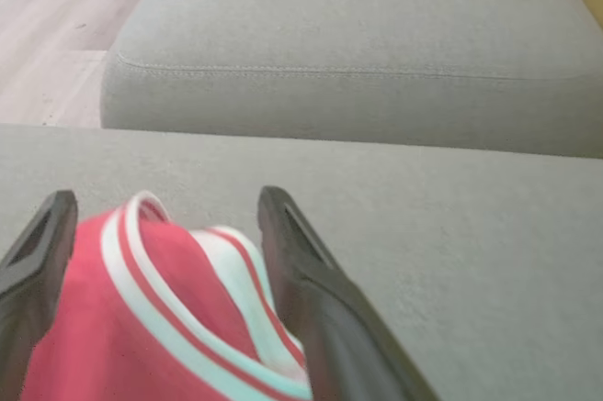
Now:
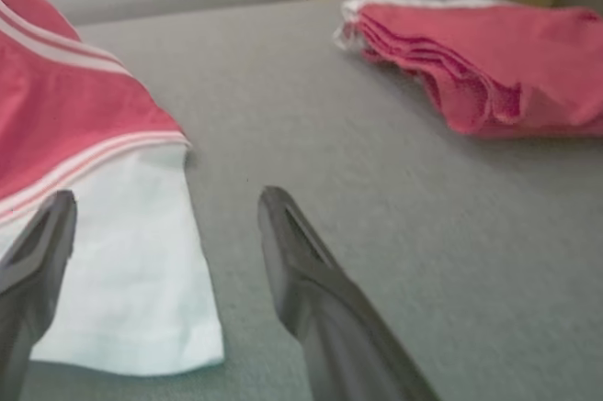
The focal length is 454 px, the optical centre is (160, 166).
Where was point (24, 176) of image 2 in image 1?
out of view
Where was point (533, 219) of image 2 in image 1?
out of view
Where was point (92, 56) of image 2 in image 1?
out of view
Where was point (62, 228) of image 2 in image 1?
on the gripper
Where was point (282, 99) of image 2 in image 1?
out of view
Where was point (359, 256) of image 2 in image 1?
out of view
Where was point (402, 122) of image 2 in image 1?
out of view
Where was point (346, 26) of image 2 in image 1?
out of view
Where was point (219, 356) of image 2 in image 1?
out of view
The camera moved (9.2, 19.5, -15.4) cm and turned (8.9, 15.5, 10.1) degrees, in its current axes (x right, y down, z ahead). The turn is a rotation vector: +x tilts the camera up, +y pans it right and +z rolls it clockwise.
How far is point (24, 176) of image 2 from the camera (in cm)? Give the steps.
In image 1: out of view, so can't triangulate
Depth by eye ≈ 24.8 cm
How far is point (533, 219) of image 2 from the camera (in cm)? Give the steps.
In image 1: out of view, so can't triangulate
Depth by eye ≈ 20.5 cm
